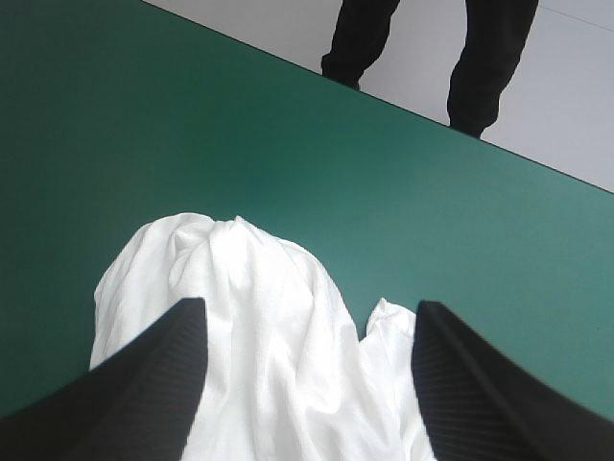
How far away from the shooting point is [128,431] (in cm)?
7.3

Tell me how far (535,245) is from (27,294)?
429 millimetres

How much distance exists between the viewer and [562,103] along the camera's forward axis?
1421 mm

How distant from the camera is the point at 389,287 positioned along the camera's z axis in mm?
398

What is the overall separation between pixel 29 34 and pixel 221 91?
0.224 meters

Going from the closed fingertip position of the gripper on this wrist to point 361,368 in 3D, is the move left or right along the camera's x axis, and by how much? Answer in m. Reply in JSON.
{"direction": "right", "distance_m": 0.037}

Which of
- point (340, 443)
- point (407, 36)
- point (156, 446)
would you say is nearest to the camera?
point (156, 446)

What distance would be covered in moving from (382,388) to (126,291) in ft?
0.669

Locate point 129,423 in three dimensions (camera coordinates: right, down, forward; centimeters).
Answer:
(-2.7, 3.3, 7.3)

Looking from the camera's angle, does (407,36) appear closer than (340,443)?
No

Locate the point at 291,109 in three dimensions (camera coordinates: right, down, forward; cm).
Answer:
(-1.6, -10.3, 49.5)

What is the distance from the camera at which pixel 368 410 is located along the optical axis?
32.4 cm

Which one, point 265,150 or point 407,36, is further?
point 407,36

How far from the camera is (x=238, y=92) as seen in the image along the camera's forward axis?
0.500 m

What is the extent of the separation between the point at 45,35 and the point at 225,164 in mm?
264

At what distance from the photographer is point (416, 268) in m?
0.410

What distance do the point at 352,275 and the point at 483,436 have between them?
323 mm

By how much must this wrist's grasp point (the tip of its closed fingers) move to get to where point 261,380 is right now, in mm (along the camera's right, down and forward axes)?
(-32, 87, 207)

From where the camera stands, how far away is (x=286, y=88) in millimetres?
509

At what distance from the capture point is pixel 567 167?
1.298m

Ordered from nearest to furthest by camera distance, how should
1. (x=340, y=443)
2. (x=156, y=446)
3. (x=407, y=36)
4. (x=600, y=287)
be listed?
(x=156, y=446) → (x=340, y=443) → (x=600, y=287) → (x=407, y=36)

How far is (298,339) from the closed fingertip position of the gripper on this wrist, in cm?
23.5

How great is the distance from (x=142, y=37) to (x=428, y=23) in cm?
118.9

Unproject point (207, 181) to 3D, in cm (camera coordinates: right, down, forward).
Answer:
(-9.1, -2.5, 44.0)

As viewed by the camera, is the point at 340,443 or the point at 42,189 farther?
the point at 42,189

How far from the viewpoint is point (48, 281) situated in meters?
0.380

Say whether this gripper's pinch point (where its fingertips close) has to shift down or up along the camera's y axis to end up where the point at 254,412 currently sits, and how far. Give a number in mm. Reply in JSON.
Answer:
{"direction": "down", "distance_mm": 103}
